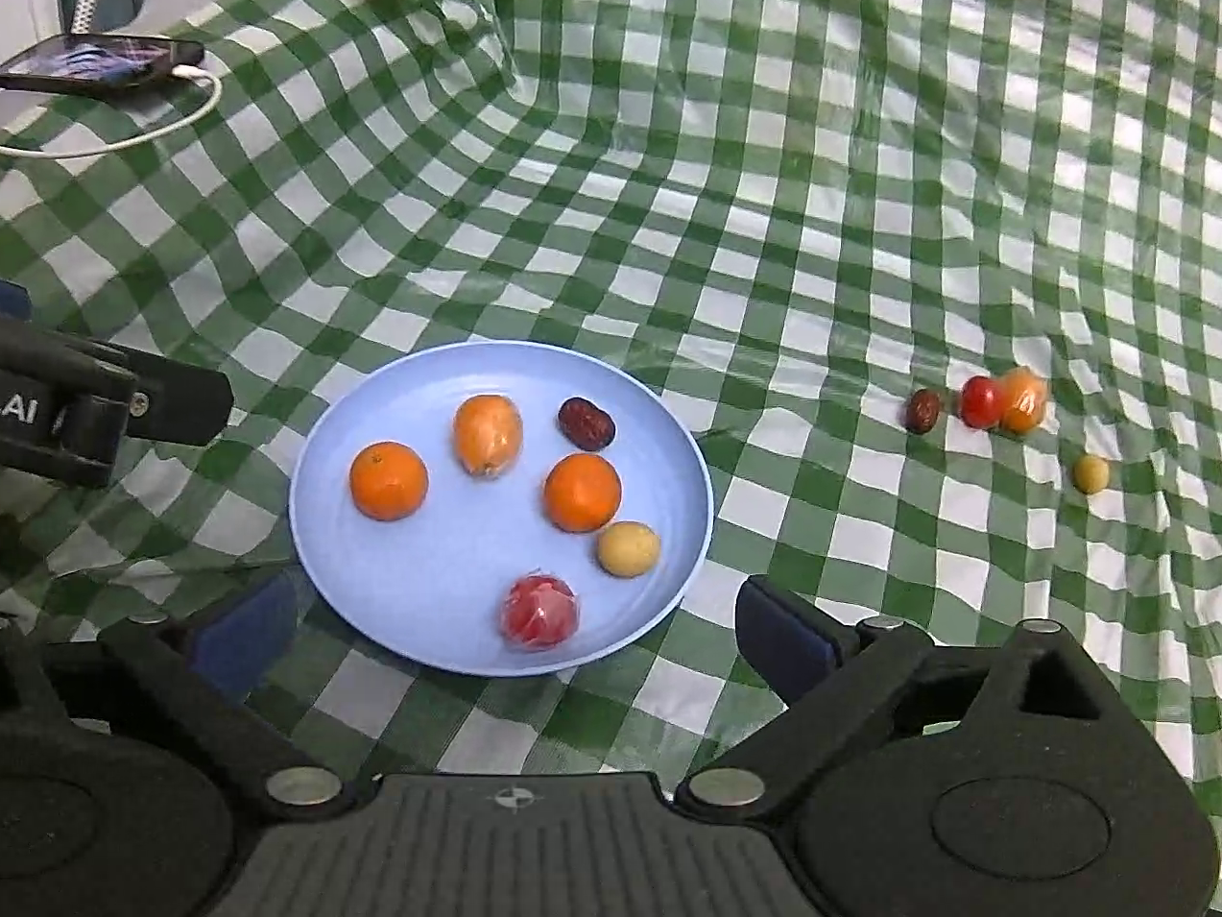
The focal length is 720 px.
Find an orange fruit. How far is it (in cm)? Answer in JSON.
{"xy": [387, 479], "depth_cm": 33.0}
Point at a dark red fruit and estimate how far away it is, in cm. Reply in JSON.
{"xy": [584, 422], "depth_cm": 37.5}
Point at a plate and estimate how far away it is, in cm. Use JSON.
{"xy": [419, 583], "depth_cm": 31.9}
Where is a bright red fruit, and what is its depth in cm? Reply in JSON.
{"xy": [979, 397], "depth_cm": 39.2}
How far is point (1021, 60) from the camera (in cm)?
47.5
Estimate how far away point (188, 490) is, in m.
0.34
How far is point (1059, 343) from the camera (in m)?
0.44
